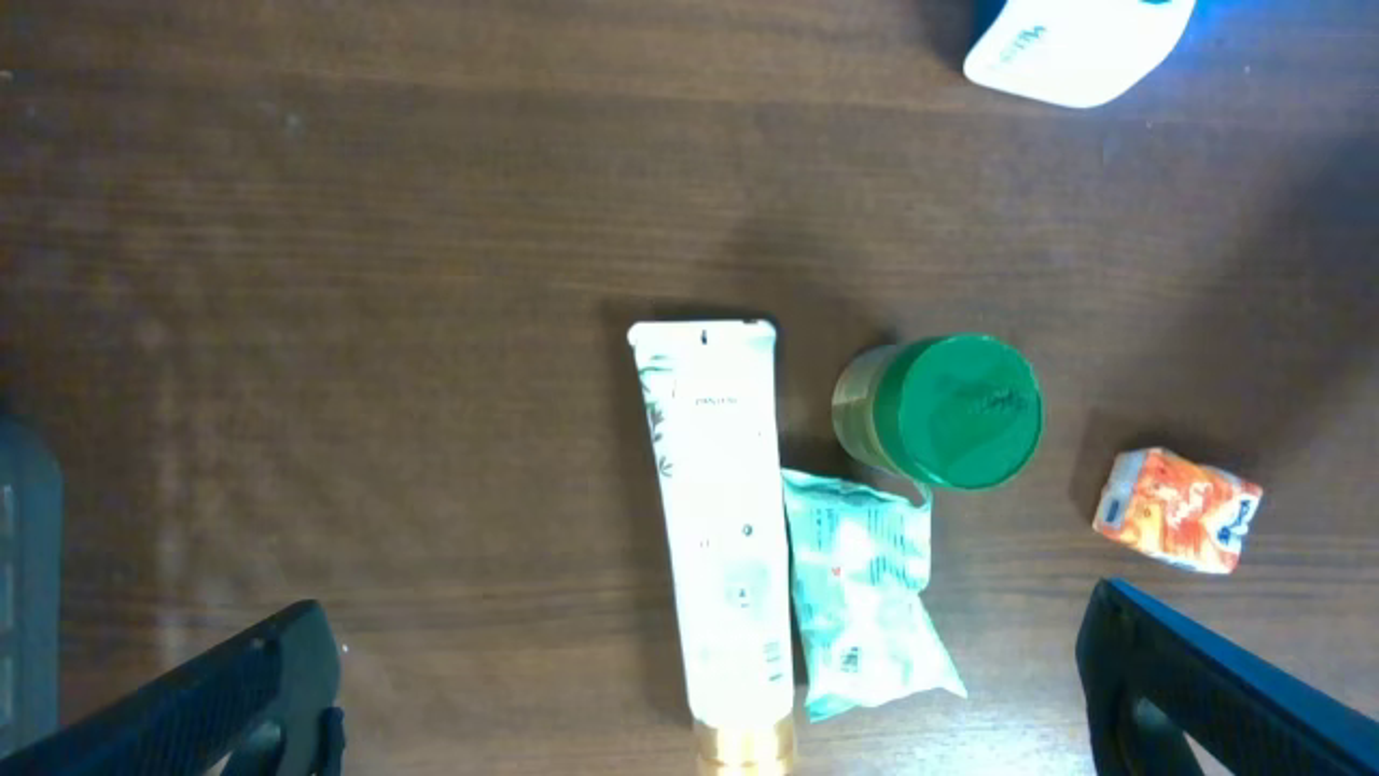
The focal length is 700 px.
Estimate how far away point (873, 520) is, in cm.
32.8
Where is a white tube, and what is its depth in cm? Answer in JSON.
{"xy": [705, 358], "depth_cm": 34.1}
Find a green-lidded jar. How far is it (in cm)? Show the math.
Location: (936, 397)
Edges: (937, 339), (937, 483)
Size in the image = 483 − 339 = 144 px
Real size ≈ 6.0 cm
Distance = focal length × real size ÷ size in the image = 700 × 6.0 ÷ 144 = 29.2 cm
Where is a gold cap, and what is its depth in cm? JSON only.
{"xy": [729, 742], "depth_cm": 31.6}
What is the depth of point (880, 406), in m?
0.302
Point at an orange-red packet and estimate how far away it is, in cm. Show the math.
Location: (1175, 509)
Edges: (1107, 485), (1243, 534)
Size in the image = √((1243 − 1107)² + (534 − 485)²) = 145 px
Real size ≈ 7.4 cm
Distance = focal length × real size ÷ size in the image = 700 × 7.4 ÷ 145 = 35.7 cm
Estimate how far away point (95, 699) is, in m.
0.320
